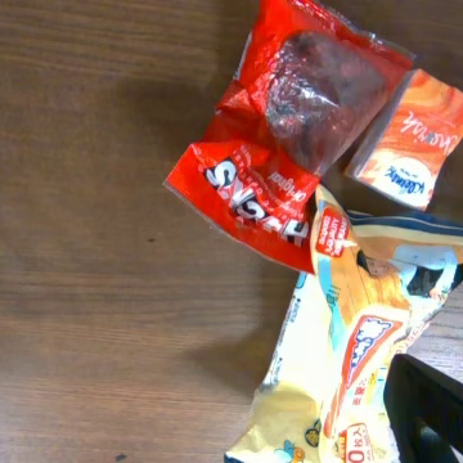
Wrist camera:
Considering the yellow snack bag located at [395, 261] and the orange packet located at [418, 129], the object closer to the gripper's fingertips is the yellow snack bag.
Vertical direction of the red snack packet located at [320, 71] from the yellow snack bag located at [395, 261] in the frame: up
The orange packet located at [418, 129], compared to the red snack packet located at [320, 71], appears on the right side in the image.
